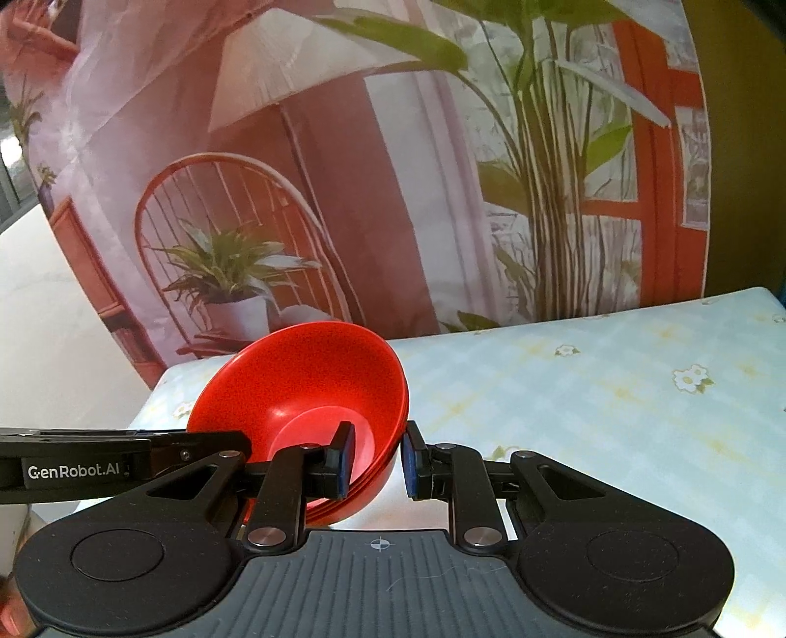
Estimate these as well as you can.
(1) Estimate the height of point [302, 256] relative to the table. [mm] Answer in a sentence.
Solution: It's 114mm up.
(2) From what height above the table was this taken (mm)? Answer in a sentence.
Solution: It's 251mm up.
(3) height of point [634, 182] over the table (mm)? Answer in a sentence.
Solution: Its height is 148mm.
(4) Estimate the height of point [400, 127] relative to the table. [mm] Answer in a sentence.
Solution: Its height is 246mm.
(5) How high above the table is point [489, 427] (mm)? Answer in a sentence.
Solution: It's 0mm up.
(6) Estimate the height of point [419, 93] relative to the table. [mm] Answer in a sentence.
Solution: Its height is 280mm.
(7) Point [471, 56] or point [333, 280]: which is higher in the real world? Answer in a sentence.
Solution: Point [471, 56] is higher.
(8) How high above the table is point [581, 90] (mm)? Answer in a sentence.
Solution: Its height is 257mm.
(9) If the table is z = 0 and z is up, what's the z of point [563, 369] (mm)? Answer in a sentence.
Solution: It's 0mm up.
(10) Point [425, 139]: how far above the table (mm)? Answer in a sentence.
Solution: It's 225mm up.
